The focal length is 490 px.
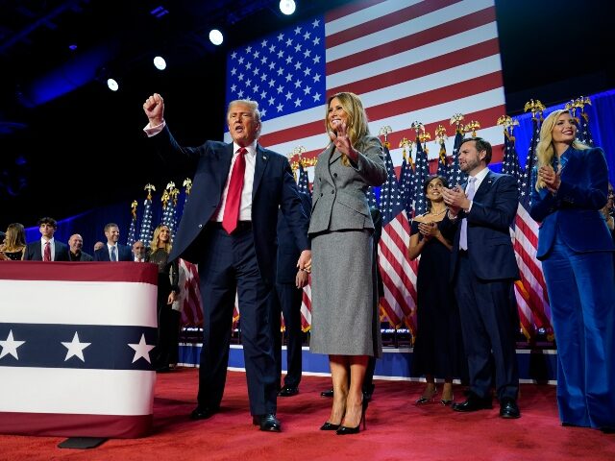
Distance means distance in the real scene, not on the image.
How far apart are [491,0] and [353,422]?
6833 mm

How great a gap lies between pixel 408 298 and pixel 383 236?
712 mm

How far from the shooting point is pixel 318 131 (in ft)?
26.8

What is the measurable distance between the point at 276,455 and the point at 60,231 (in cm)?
1401

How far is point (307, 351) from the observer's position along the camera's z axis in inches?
217

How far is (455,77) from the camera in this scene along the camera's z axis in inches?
282

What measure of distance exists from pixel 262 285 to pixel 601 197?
167 cm

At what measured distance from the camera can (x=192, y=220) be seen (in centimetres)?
247

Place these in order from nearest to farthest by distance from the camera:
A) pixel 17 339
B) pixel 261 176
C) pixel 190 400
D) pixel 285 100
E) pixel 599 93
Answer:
1. pixel 17 339
2. pixel 261 176
3. pixel 190 400
4. pixel 599 93
5. pixel 285 100

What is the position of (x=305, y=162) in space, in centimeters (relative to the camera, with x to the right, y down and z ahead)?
(-4, -105, 767)

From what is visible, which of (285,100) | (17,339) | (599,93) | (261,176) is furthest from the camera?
(285,100)

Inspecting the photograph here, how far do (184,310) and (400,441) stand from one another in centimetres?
505

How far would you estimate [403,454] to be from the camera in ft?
5.63

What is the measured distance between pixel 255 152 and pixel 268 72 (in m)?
6.80

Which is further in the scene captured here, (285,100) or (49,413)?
(285,100)

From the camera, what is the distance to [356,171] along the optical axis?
7.45 ft

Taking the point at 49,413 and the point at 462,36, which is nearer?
the point at 49,413

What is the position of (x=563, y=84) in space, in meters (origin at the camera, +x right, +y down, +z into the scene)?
(3.63, -2.08, 7.00)

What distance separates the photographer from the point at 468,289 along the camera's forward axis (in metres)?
2.99

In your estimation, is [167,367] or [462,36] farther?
[462,36]

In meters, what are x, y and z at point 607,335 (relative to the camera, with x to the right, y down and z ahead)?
(1.39, 0.49, 2.28)

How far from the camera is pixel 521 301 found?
4652 millimetres

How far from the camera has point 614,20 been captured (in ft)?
21.8
